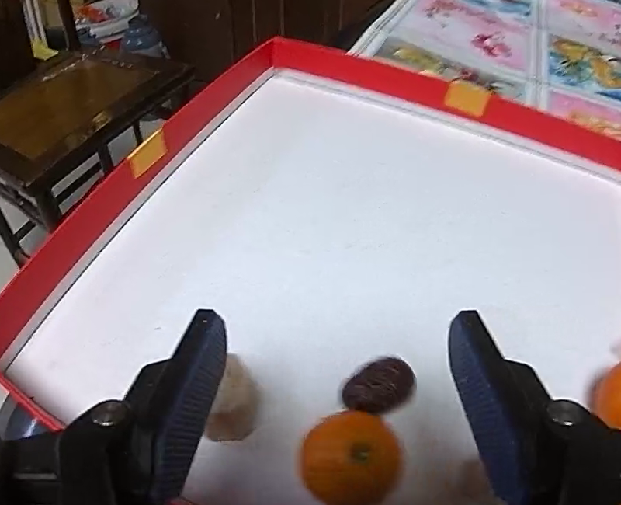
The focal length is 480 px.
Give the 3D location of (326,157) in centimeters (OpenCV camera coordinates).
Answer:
(0.9, -5.2, 25.8)

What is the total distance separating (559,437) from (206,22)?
1.629 metres

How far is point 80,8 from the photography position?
1.612 m

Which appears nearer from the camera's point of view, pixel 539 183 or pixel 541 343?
pixel 541 343

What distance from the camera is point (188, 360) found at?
101 mm

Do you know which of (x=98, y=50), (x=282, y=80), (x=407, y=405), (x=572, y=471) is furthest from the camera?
(x=98, y=50)

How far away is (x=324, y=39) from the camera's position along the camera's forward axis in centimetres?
149.7

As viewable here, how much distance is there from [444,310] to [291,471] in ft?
0.302

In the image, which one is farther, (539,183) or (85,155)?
(85,155)

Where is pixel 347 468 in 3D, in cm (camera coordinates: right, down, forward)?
(1.0, 6.3, 12.8)

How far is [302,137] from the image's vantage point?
267 millimetres

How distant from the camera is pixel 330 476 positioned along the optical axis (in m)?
0.129

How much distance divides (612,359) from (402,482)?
0.110 meters

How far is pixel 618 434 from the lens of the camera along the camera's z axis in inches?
2.81

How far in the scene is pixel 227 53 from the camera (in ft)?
4.914

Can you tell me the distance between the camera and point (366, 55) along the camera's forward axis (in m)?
0.349

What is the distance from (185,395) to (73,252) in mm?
126

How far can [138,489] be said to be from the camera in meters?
0.069

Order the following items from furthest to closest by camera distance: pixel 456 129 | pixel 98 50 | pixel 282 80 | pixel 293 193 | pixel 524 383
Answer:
pixel 98 50 > pixel 282 80 > pixel 456 129 > pixel 293 193 > pixel 524 383

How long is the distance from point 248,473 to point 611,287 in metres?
0.188

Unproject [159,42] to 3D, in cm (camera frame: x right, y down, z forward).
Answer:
(-52.2, -69.4, 145.1)

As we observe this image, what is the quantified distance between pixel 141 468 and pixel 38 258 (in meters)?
0.130
